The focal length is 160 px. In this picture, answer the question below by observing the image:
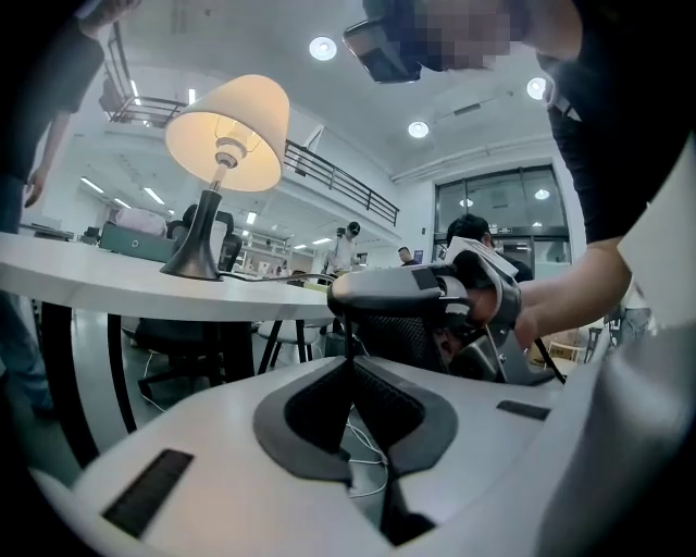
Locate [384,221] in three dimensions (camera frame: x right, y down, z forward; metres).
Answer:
(1.041, -1.680, 4.609)

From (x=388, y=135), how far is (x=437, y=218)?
107.91 inches

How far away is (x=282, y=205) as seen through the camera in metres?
3.38

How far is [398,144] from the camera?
12.645 ft

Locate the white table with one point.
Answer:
(120,285)

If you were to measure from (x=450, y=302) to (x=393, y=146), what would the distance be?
5.60 m

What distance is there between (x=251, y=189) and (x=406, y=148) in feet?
17.99

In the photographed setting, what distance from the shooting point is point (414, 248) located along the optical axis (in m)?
4.49

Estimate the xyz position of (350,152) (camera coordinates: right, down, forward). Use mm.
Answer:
(50, -3490, 3901)

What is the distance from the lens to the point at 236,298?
0.364 feet

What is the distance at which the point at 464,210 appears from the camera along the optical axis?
3703 mm

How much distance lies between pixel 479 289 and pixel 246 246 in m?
3.25

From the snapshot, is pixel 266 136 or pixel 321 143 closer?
pixel 266 136

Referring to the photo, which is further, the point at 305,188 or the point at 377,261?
the point at 377,261

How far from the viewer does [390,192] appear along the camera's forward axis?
490.7 centimetres

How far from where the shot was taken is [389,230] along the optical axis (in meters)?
4.68

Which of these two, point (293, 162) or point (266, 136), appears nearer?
point (266, 136)

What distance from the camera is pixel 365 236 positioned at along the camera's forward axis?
4.79 m
